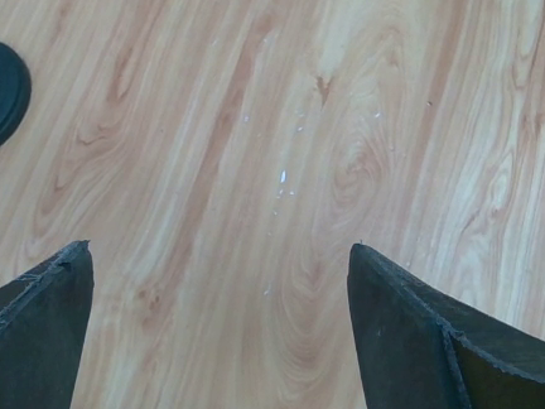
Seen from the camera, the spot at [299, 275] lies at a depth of 35.6 cm.
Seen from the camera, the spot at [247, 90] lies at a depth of 40.7 cm.
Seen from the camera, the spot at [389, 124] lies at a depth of 38.4 cm.
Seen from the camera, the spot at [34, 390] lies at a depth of 10.0 cm.
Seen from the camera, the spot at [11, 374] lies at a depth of 8.8 cm.
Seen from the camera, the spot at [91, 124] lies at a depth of 41.4 cm.
